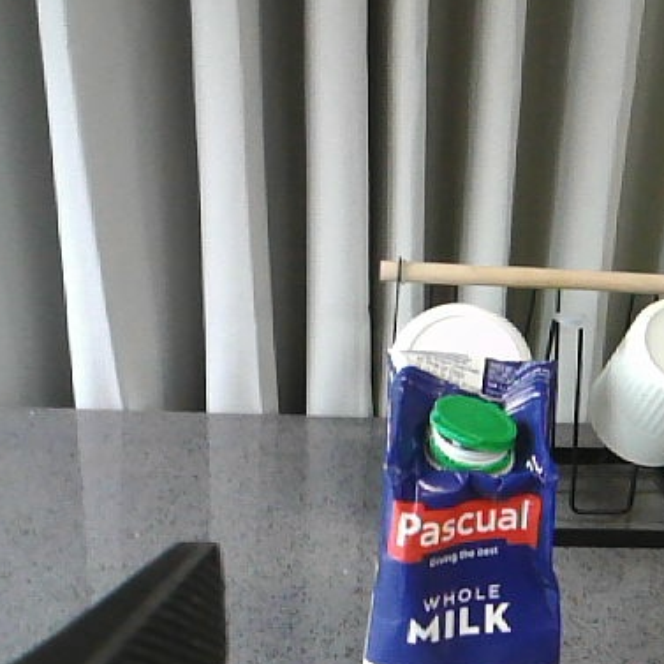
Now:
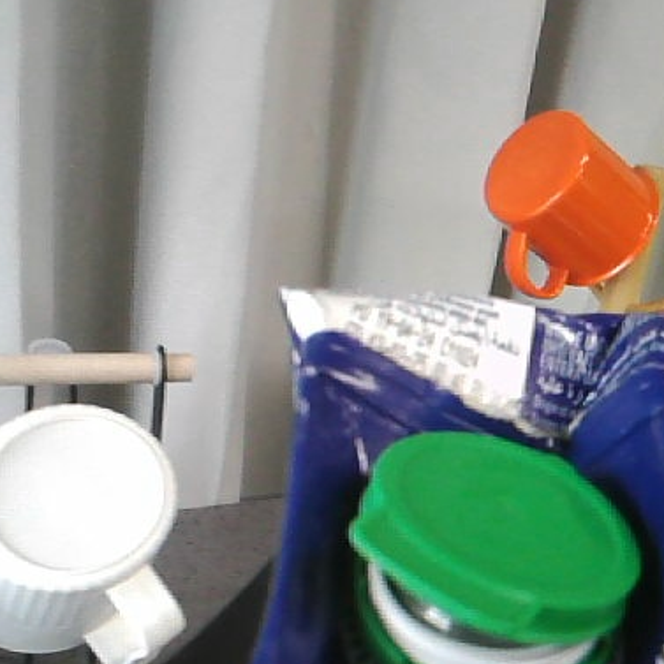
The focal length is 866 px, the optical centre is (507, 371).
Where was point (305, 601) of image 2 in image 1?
on the gripper
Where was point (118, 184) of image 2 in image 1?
[663, 184]
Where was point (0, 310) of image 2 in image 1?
[591, 268]
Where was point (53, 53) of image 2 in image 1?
[638, 95]
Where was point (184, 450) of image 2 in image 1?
out of view
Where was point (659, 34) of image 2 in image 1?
out of view
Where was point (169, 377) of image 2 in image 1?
out of view
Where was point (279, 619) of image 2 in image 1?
on the gripper
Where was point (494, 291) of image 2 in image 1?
out of view
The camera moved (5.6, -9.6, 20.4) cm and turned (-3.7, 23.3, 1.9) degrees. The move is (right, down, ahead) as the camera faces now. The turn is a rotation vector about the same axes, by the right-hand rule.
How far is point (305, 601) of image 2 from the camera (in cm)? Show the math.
Match in image 1: it moves with the camera, so can't triangulate
Depth ≈ 8.9 cm
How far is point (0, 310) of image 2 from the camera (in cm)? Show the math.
Match in image 1: (591, 268)
Lens distortion: too large to triangulate
Depth ≈ 48.8 cm
